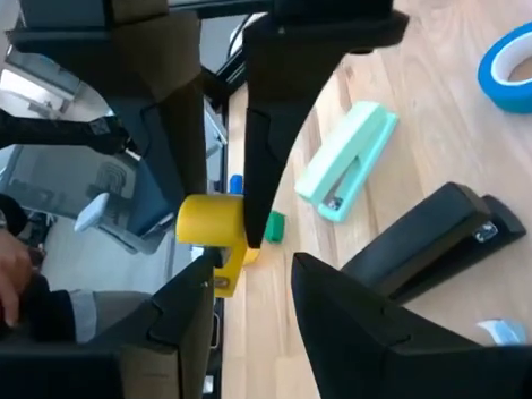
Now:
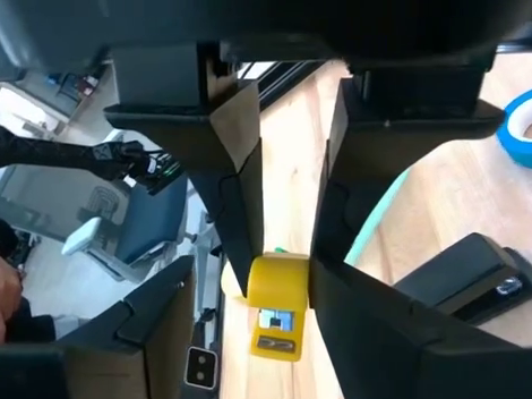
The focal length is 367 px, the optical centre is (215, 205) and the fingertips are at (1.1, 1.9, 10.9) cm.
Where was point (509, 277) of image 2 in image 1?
[485, 223]
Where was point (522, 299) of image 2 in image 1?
[500, 245]
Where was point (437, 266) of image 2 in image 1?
[415, 217]
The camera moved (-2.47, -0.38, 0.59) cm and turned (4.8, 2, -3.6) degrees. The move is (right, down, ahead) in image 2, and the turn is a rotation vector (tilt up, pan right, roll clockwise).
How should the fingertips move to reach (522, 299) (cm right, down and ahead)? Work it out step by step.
In image 1: (500, 245)
Lens distortion: small
Without the rotation = (500, 245) rotated by (-4.8, -2, 3.6) degrees = (480, 292)
Parallax in x = 480 − 522 = -42 px
Pixels from centre = 480 − 215 = 265 px
Depth = (focal length × move right − pixels from centre × move ahead) / parallax = (367 × (-2.47) − 265 × 0.59) / (-42) = (-906.49 − 156.35) / (-42) = -1062.84 / (-42) = 25.3 cm
Right of the camera ≈ 21.4 cm
Down from the camera ≈ 6.5 cm
Offset = (right, down, depth) − fingertips = (21.4, 6.5, 25.3) − (1.1, 1.9, 10.9) = (20.3, 4.6, 14.4) cm
Would the fingertips close on that exact spot? no
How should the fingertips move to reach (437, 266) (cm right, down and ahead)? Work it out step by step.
In image 1: (415, 217)
Lens distortion: small
Without the rotation = (415, 217) rotated by (-4.8, -2, 3.6) degrees = (398, 259)
Parallax in x = 398 − 437 = -39 px
Pixels from centre = 398 − 215 = 183 px
Depth = (focal length × move right − pixels from centre × move ahead) / parallax = (367 × (-2.47) − 183 × 0.59) / (-39) = (-906.49 − 107.97) / (-39) = -1014.46 / (-39) = 26.0 cm
Right of the camera = (x − centre x) × depth / focal length = (437 − 215) × 26.0 / 367 = 15.7 cm
Down from the camera = (y − centre y) × depth / focal length = (266 − 205) × 26.0 / 367 = 4.3 cm
Offset = (right, down, depth) − fingertips = (15.7, 4.3, 26.0) − (1.1, 1.9, 10.9) = (14.6, 2.4, 15.1) cm
Would the fingertips close on that exact spot? no
